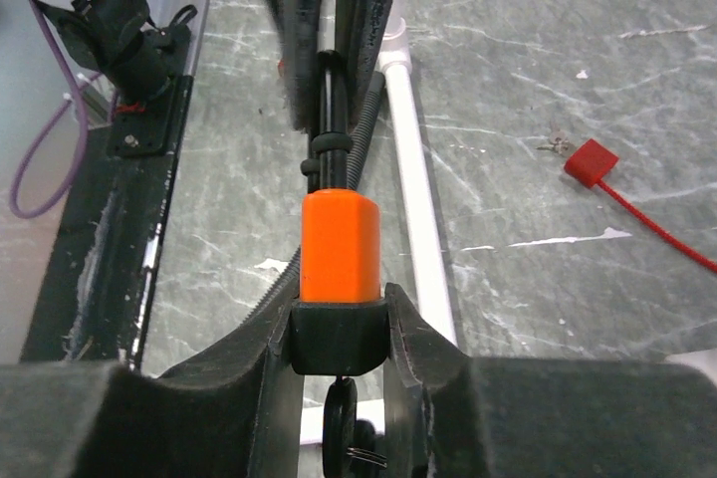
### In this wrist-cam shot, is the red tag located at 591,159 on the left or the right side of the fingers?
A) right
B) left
A) right

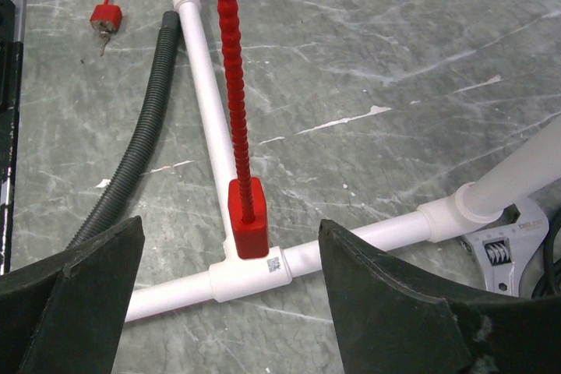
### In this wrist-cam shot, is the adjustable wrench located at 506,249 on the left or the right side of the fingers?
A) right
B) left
A) right

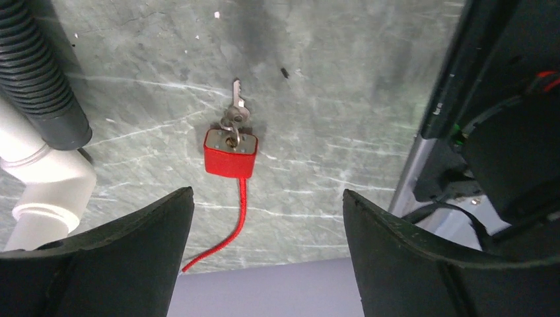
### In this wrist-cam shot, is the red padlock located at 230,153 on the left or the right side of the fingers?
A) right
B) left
B) left

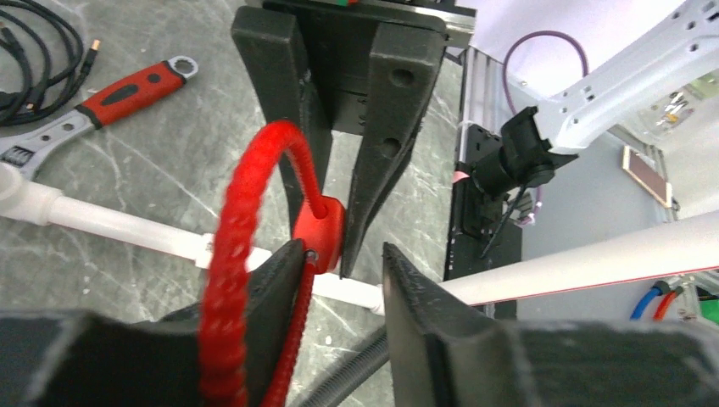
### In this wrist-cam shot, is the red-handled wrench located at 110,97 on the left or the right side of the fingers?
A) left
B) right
A) left

